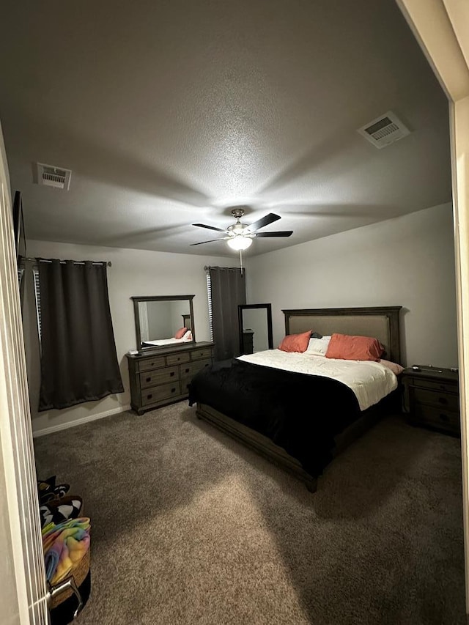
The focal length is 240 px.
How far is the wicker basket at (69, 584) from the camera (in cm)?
124.5
